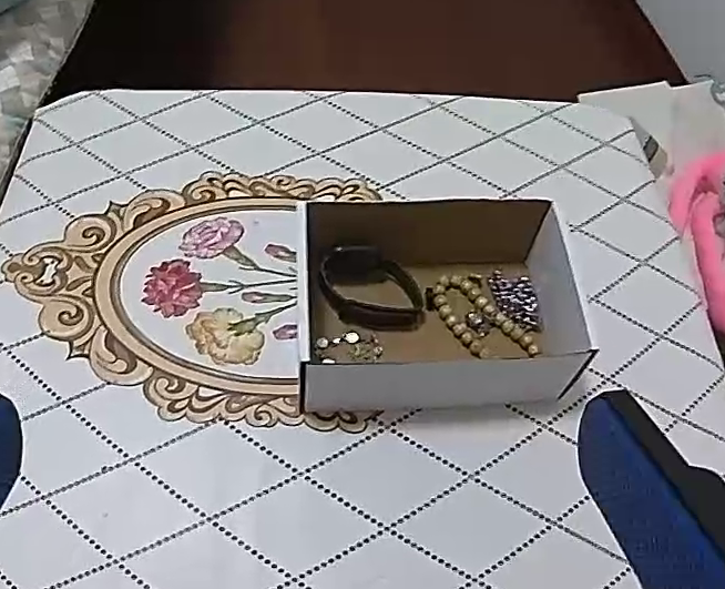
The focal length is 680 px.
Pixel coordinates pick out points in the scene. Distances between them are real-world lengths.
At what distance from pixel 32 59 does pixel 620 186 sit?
579 millimetres

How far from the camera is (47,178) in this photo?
0.516m

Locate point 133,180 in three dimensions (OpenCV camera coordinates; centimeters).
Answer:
(-18.5, -9.0, 52.3)

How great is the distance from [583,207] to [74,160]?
43.1 centimetres

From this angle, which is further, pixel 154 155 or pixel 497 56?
pixel 497 56

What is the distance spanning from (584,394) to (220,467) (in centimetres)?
24.8

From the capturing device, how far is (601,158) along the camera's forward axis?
0.583 m

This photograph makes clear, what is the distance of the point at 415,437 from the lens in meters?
0.431

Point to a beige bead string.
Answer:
(473, 320)

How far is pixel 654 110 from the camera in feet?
3.175

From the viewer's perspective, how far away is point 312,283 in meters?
0.477

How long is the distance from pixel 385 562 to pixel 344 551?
2.5cm

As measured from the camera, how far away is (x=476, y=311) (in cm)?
48.2

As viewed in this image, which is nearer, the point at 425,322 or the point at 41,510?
the point at 41,510

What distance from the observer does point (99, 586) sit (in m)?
0.357

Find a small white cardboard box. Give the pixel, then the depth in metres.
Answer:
(446, 386), 0.412 metres

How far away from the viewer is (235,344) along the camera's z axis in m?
0.456

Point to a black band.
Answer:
(370, 286)

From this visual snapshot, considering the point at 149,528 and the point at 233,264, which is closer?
the point at 149,528

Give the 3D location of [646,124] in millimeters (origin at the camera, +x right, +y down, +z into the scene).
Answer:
(442, -246, 959)
